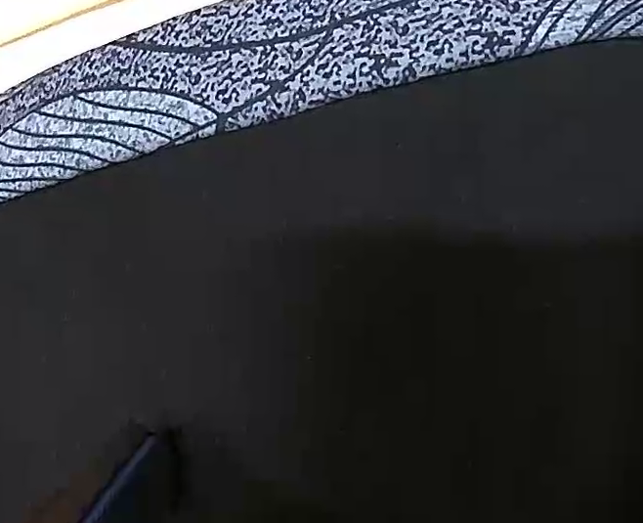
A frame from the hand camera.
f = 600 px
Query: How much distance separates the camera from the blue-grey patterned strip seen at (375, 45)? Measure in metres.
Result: The camera is 0.147 metres from the blue-grey patterned strip seen at (375, 45).
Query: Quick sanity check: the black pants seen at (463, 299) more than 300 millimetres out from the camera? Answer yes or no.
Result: no
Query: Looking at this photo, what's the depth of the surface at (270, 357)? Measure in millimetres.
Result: Close to 147 millimetres.
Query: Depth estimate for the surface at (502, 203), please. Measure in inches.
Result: Depth: 5.5 inches.
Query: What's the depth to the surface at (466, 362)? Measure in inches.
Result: That's 5.2 inches.
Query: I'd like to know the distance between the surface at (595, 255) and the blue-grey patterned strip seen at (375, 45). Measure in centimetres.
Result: My estimate is 7.6 centimetres.
